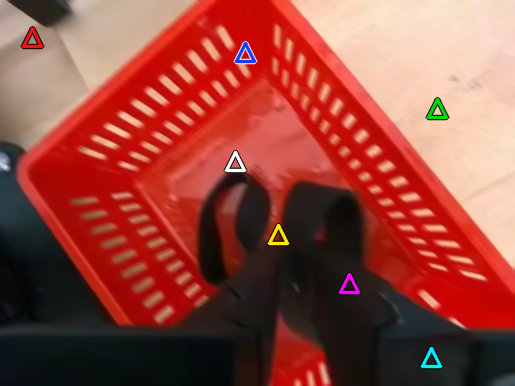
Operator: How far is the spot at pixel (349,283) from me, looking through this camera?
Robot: Roughly 2.9 inches
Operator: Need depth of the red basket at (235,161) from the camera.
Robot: Roughly 6.8 inches
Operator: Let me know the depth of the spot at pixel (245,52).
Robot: Roughly 5.8 inches
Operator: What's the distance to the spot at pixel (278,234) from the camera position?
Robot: Roughly 6.7 inches
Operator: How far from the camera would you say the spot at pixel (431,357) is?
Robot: Roughly 1.7 inches
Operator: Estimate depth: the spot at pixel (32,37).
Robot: Roughly 7.4 inches
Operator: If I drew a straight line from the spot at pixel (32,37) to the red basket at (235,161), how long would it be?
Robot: Roughly 5.2 inches
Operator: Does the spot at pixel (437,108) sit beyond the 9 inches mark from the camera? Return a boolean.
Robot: False
